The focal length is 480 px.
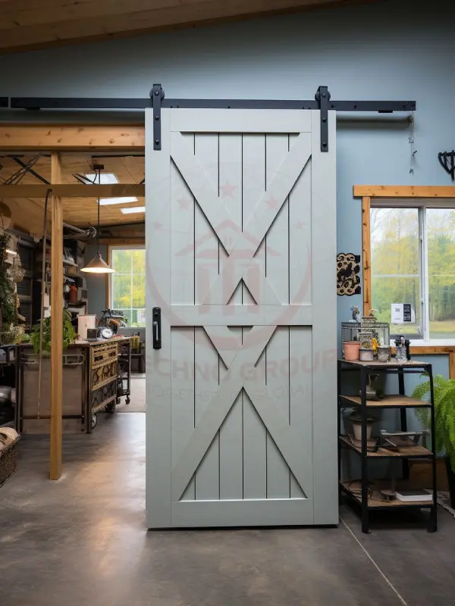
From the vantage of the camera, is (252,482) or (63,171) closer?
(252,482)

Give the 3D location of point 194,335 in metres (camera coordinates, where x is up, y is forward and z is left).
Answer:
(-0.21, 2.98, 0.21)

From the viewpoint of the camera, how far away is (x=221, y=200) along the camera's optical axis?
118 inches

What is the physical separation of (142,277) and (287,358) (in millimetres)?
9033

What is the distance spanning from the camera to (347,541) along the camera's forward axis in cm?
278

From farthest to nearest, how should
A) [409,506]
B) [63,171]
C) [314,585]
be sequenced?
[63,171]
[409,506]
[314,585]

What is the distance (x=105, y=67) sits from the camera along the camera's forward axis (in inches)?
138

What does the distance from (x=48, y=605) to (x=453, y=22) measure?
14.9 ft

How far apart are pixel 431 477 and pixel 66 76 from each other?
3.98 m

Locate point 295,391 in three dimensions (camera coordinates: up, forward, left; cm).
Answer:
(-56, 301, -43)

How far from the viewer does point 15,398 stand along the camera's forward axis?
523 centimetres

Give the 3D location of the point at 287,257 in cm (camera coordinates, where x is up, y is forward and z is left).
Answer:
(29, 302, -38)

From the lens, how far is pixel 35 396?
17.3 feet

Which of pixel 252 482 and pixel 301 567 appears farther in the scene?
pixel 252 482

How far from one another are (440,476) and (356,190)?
2221 mm

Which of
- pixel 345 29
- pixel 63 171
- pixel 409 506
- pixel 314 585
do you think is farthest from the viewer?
pixel 63 171

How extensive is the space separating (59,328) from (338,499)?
2.53 meters

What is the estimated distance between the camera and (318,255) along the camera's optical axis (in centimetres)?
302

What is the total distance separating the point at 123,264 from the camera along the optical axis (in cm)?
1173

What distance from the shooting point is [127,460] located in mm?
4383

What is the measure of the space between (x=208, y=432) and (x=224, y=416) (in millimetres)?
138

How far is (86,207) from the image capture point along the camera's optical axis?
9023 millimetres
